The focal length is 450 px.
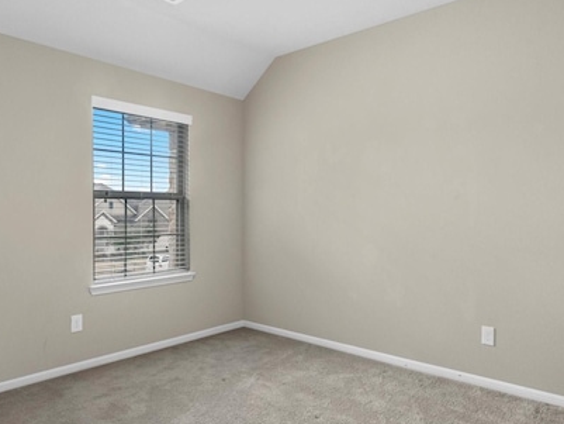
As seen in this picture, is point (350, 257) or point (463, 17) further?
point (350, 257)

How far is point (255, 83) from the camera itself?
4589 mm

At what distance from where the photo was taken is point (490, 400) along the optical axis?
9.15 ft

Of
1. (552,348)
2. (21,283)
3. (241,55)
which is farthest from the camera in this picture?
(241,55)

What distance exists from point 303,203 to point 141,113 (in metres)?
1.61

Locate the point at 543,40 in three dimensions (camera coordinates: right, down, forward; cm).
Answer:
(169, -111, 276)

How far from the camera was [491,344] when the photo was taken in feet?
9.78

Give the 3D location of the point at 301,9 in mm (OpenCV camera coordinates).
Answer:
(159, -1515, 3350)

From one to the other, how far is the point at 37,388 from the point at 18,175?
58.5 inches

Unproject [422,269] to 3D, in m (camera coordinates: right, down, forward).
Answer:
(1.09, 0.44, 3.35)

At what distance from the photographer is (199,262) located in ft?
14.4

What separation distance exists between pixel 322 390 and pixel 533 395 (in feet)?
4.55

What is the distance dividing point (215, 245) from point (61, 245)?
1430 mm

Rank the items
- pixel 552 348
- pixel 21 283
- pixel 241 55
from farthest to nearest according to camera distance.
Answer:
pixel 241 55, pixel 21 283, pixel 552 348

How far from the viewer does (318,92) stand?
4.05 m

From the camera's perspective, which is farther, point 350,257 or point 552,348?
point 350,257

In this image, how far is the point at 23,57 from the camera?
130 inches

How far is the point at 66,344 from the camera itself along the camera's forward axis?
3518 millimetres

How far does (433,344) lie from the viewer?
10.8 feet

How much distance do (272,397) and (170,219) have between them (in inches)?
78.5

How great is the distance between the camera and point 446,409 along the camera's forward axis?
2705 millimetres

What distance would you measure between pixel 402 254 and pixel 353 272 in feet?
1.67

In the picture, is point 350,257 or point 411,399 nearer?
point 411,399
